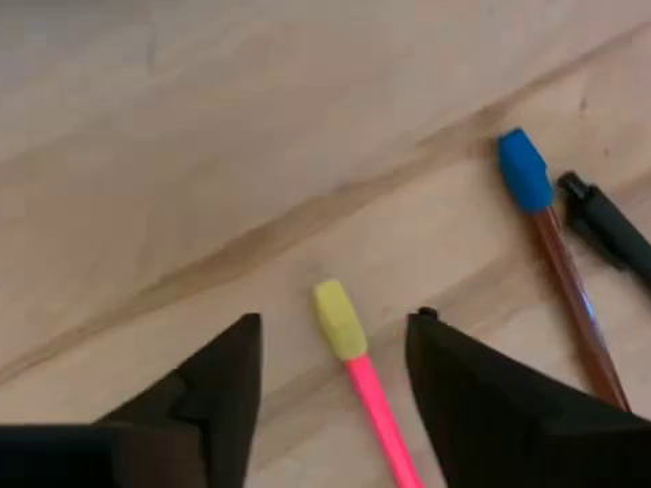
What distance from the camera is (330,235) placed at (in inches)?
5.59

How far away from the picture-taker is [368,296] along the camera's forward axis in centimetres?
14.9

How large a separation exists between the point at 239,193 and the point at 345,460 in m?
0.10

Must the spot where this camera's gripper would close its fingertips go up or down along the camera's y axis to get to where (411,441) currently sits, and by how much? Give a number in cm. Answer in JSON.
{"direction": "down", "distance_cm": 5.2}

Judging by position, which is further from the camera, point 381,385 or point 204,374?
point 381,385

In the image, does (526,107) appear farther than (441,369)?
Yes

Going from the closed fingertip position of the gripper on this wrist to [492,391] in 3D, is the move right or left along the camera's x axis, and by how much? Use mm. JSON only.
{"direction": "right", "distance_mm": 25}

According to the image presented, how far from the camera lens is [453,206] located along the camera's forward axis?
0.15 meters

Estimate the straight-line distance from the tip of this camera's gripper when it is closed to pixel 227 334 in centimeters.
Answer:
2.9

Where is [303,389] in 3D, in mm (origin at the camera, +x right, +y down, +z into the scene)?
(-8, 49, 148)

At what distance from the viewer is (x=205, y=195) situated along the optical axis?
12.9cm

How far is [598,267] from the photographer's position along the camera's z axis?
0.572ft

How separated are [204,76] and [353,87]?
45mm

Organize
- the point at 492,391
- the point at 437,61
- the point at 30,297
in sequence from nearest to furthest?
the point at 492,391
the point at 30,297
the point at 437,61

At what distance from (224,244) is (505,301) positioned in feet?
0.34

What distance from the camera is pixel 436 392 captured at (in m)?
0.09

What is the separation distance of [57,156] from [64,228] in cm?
2.0

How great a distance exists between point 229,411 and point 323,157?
8.7cm

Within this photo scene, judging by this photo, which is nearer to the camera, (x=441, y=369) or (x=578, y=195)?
(x=441, y=369)

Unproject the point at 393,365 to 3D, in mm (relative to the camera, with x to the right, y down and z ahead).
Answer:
(24, 43, 156)

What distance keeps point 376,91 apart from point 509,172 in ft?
0.17

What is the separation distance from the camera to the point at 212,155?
12.8cm

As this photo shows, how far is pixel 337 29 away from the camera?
0.13m

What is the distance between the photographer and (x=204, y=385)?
0.07 m

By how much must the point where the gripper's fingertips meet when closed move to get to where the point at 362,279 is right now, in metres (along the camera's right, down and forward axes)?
(0.011, -0.008, 0.038)

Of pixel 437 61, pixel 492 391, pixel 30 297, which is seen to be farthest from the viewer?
pixel 437 61

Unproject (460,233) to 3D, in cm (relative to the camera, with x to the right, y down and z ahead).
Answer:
(4.6, -0.3, 15.5)
